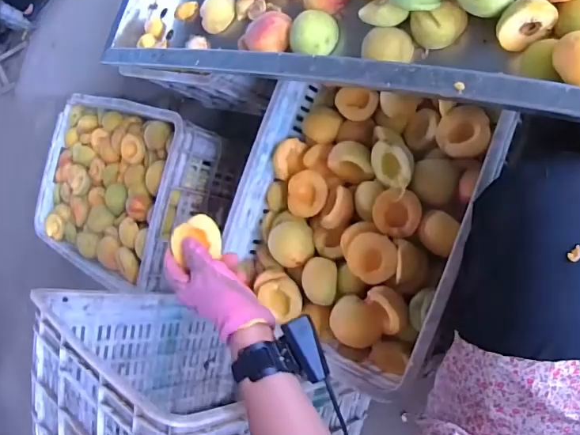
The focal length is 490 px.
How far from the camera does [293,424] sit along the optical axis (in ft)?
1.393

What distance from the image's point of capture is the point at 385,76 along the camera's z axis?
0.429 m

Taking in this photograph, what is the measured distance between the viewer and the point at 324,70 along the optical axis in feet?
1.544

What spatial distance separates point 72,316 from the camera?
27.22 inches

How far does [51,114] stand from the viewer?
1.789 m

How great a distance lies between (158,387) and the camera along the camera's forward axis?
34.50 inches

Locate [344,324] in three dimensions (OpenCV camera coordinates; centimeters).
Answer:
(6.9, 14.2, 64.0)

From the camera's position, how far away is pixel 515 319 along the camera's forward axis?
367 mm

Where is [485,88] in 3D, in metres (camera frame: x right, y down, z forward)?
(0.161, -0.109, 0.375)

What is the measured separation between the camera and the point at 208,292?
510 millimetres

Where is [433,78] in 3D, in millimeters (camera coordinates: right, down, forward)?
(124, -124, 405)

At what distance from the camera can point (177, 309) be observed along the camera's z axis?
0.861 m
